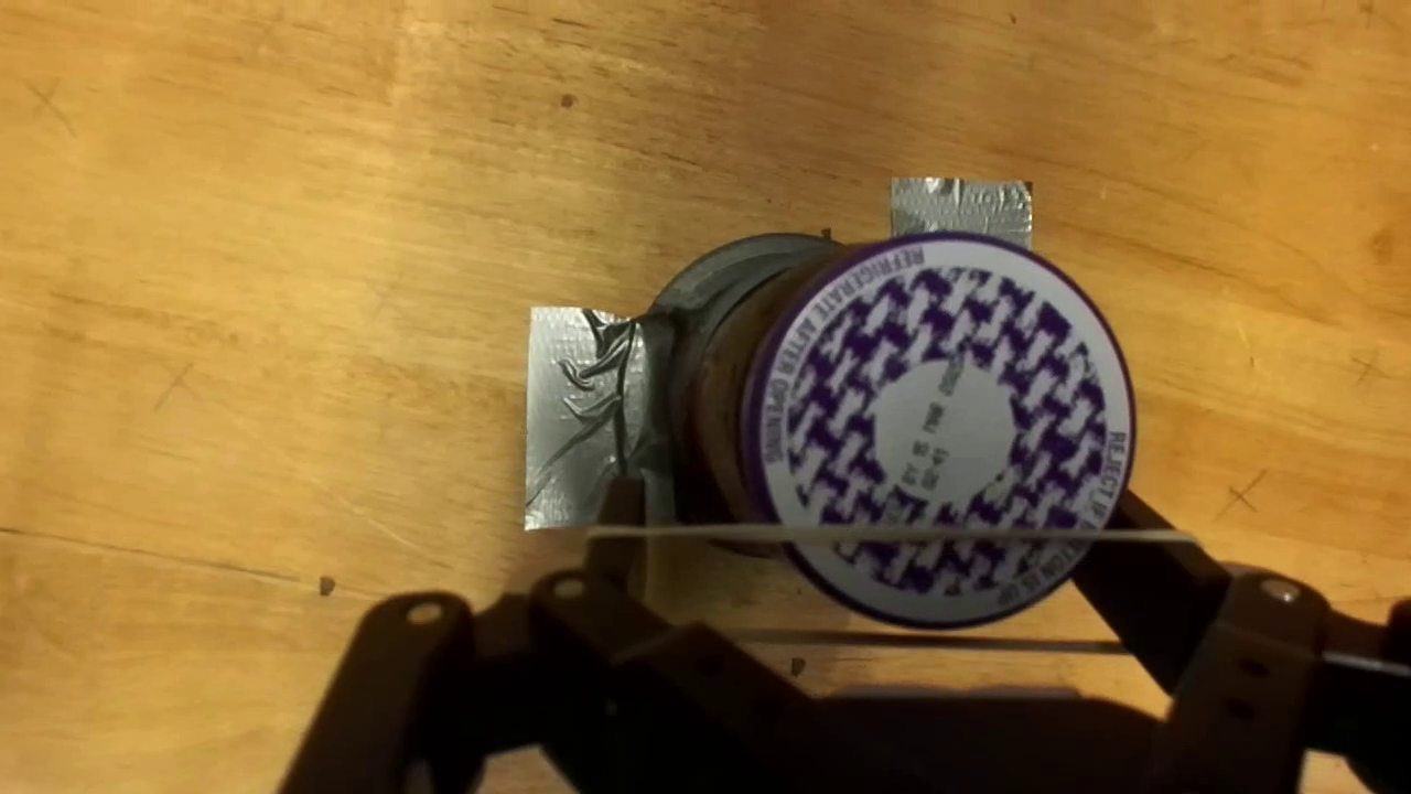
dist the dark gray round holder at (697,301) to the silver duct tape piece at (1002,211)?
0.108 meters
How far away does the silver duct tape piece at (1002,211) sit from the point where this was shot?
0.268 meters
